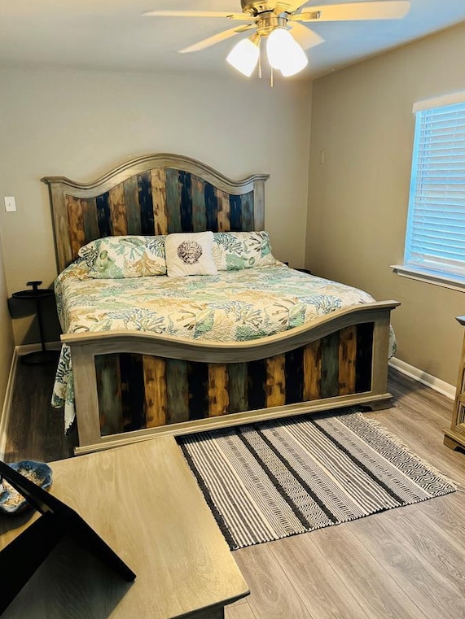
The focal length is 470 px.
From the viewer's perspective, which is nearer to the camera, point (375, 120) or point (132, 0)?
point (132, 0)

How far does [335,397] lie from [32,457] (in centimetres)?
176

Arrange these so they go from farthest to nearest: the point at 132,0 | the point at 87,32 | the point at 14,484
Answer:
the point at 87,32, the point at 132,0, the point at 14,484

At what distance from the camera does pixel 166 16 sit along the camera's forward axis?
2.54m

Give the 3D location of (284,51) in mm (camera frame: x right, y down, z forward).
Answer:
(232, -1149, 2110)

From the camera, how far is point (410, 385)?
334cm

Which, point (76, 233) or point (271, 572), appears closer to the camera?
point (271, 572)

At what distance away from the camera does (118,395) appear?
2.44m

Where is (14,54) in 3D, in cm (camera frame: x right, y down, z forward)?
(-151, -176, 326)

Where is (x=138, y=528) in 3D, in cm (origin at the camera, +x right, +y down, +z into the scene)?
(-21, 49, 105)

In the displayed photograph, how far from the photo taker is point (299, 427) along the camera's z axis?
9.12 feet

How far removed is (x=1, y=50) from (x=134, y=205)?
1.40 metres

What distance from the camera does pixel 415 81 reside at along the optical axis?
10.5 ft

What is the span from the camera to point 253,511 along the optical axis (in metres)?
2.07

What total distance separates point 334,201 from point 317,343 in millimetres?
1880

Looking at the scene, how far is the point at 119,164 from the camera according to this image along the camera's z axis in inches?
156

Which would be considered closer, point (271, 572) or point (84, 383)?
point (271, 572)

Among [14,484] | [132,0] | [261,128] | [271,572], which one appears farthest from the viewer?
[261,128]

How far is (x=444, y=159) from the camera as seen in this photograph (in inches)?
121

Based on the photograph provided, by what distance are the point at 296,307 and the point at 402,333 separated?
124 cm

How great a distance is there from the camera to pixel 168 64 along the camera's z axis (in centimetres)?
362

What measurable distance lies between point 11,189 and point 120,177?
2.78 ft

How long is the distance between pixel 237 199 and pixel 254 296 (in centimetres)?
173
